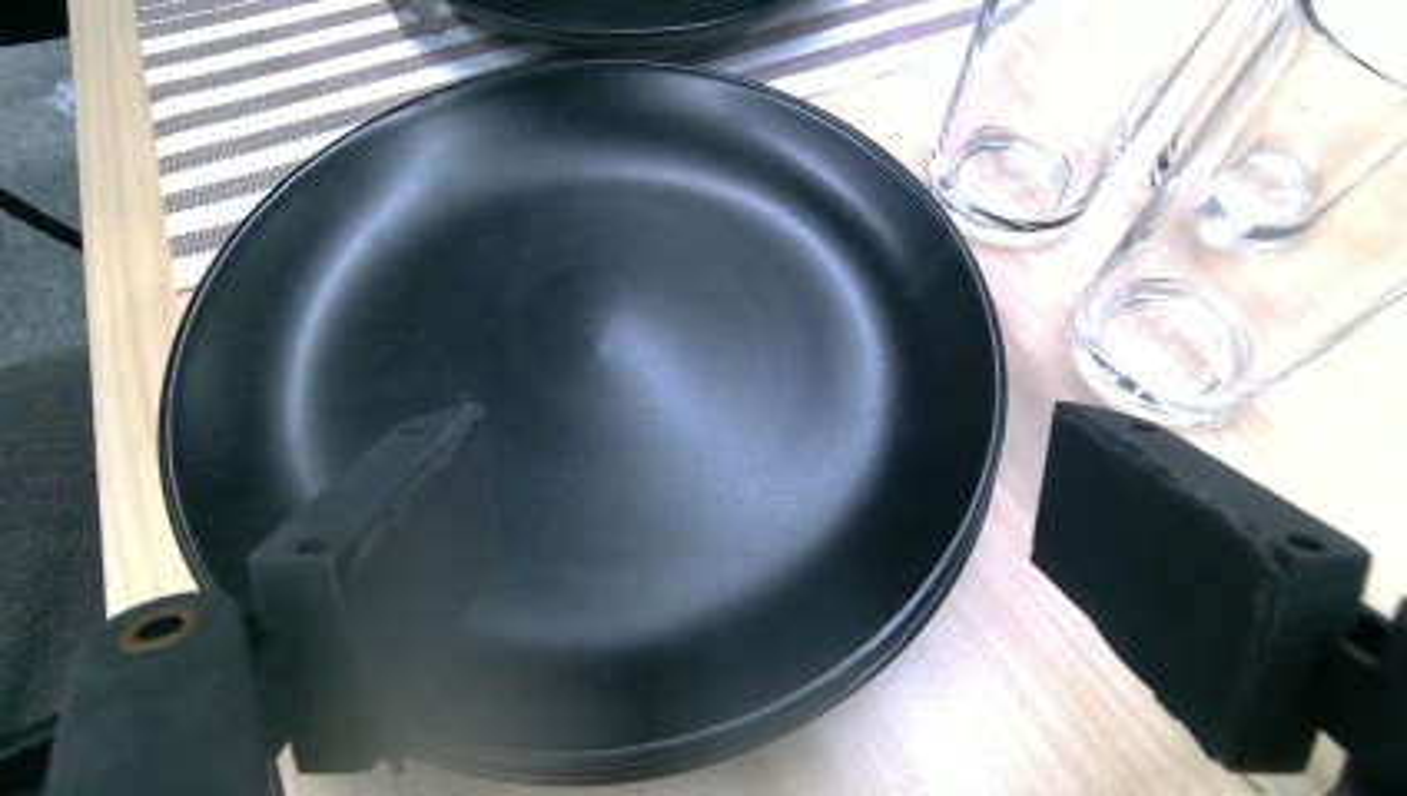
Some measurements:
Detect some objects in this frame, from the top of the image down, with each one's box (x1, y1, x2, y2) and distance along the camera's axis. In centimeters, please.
striped cloth placemat: [136, 0, 976, 289]; 28.6 cm
clear drinking glass: [1072, 0, 1407, 425]; 15.5 cm
clear drinking glass: [929, 0, 1284, 242]; 20.3 cm
black plate: [163, 63, 1005, 783]; 20.6 cm

